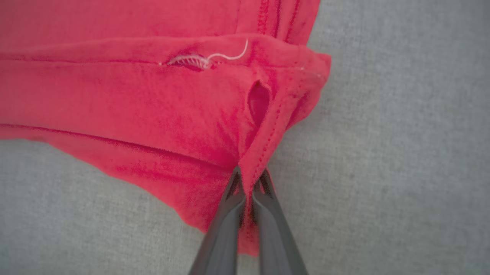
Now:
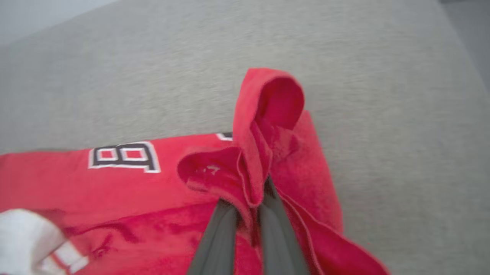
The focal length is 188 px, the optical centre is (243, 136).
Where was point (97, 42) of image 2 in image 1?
out of view
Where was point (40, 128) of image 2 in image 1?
out of view
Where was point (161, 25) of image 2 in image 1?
out of view
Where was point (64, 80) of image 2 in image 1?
out of view
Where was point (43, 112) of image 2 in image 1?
out of view
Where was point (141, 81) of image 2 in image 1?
out of view
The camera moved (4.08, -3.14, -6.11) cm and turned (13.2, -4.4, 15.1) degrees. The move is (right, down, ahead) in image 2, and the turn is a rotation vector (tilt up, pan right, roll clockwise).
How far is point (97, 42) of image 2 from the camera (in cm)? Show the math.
Same point in image 1: out of view, so can't triangulate
Depth ≈ 26.6 cm
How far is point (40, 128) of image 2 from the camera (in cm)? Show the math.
Same point in image 1: out of view, so can't triangulate
Depth ≈ 22.9 cm
